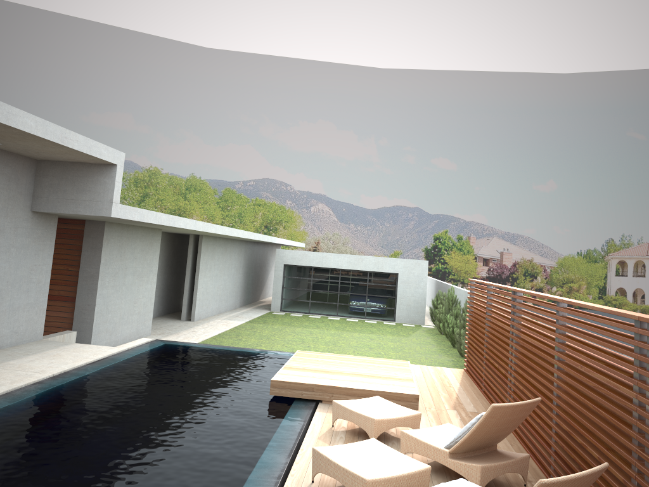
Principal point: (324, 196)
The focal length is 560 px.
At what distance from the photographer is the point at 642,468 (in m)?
3.57

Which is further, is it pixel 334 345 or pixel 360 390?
pixel 334 345

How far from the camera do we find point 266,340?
1648cm

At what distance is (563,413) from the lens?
16.9 ft

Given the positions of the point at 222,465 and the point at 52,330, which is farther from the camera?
the point at 52,330

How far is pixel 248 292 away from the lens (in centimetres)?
2695

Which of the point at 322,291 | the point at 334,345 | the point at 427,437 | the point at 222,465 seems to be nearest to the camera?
the point at 222,465

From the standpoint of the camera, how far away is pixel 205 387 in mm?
7908

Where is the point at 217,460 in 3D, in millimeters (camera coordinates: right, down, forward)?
(-1001, 2474, 5247)

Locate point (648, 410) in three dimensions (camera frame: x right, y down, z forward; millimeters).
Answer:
(2090, 1380, 3611)

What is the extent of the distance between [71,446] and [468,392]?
589 centimetres

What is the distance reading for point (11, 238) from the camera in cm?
944

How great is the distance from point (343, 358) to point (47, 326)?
7.30 meters

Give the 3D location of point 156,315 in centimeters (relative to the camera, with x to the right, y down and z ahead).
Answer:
(-590, 419, 1971)

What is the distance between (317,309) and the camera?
81.9ft

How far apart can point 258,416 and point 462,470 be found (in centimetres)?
270

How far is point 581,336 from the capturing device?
477 centimetres

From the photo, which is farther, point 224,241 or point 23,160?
point 224,241

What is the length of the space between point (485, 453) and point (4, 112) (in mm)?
6655

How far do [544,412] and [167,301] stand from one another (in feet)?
55.5

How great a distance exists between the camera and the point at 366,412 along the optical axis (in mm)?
6239

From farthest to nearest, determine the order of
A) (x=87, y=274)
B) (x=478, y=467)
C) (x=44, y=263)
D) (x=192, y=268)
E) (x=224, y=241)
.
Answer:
1. (x=224, y=241)
2. (x=192, y=268)
3. (x=87, y=274)
4. (x=44, y=263)
5. (x=478, y=467)

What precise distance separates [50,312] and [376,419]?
960 cm
